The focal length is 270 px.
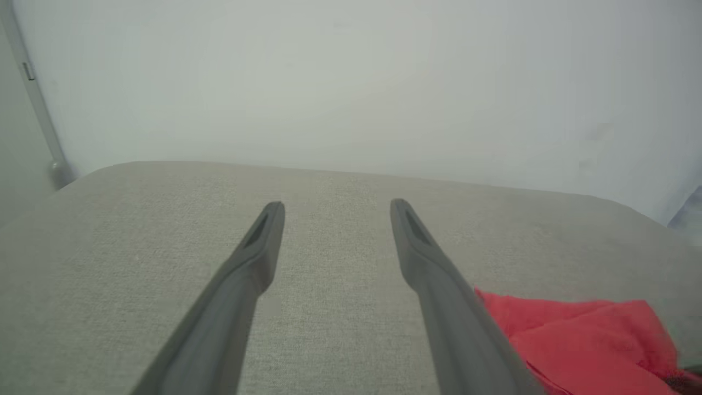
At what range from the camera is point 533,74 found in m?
0.646

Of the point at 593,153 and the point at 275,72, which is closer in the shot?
the point at 275,72

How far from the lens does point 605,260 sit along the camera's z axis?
0.351 m

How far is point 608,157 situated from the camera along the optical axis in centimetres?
77.8

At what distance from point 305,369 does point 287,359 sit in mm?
16

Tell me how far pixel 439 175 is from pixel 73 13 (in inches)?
35.56

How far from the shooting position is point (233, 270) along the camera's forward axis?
0.072 m

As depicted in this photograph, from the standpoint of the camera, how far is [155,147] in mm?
666

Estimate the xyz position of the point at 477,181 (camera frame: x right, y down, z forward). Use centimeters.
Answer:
(35.9, -0.6, 76.5)

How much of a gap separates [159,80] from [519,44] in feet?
2.698

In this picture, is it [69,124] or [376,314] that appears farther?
[69,124]

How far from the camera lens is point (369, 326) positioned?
22.9 centimetres

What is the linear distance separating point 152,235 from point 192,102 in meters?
0.440

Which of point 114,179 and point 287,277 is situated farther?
point 114,179

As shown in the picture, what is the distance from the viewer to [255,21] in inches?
21.90

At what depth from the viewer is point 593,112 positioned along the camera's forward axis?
2.307 ft

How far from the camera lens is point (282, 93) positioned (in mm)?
624

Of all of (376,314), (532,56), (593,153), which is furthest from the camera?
(593,153)

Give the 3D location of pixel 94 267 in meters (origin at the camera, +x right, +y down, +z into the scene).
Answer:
(-0.243, 0.080, 0.242)

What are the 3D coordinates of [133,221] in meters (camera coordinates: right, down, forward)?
(-0.254, 0.044, 0.306)

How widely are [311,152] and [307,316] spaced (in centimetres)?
50.7

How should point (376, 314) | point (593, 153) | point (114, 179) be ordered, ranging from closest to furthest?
point (376, 314)
point (114, 179)
point (593, 153)

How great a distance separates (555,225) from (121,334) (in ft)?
1.796
